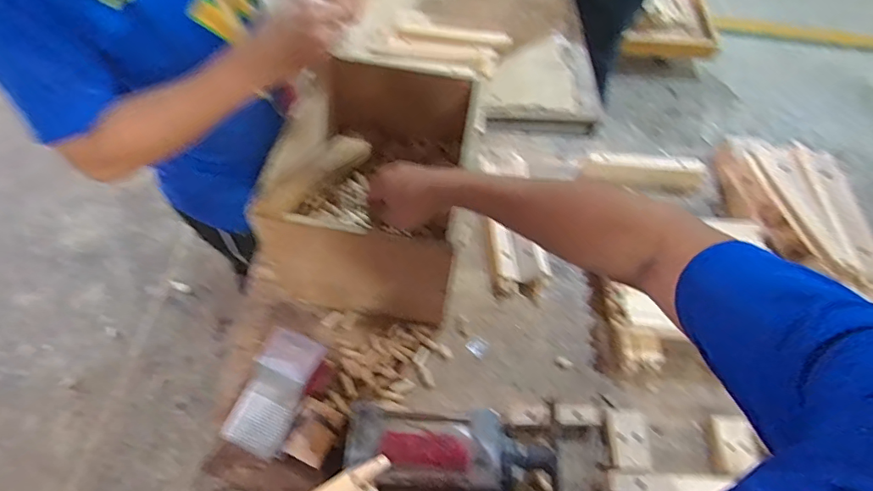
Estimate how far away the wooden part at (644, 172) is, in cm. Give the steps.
Opposite edges: (580, 168), (706, 177)
Real size ≈ 25.0 cm
Size in the image = √((706 - 580)² + (177 - 168)²) = 126 px
Focal length ≈ 490 px
Distance = focal length · real size / size in the image = 490 · 25.0 / 126 = 97.2 cm
